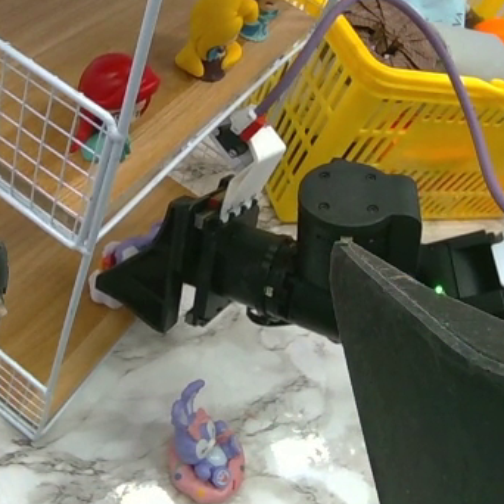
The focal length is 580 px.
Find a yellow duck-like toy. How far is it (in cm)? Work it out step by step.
Position in the image: (221, 12)
Opposite edges: (190, 21), (237, 43)
Apparent span = sqrt((237 - 190)**2 + (43 - 21)**2) = 52 px
True span ~ 3.0 cm
Depth = focal length * true span / apparent span = 580 * 3.0 / 52 = 33.5 cm
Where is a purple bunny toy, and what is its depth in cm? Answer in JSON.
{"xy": [208, 463], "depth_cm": 42.5}
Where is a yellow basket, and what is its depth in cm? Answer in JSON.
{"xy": [361, 109], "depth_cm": 50.8}
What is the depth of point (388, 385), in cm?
10.8
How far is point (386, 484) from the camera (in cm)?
10.9
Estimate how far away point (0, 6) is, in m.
0.349
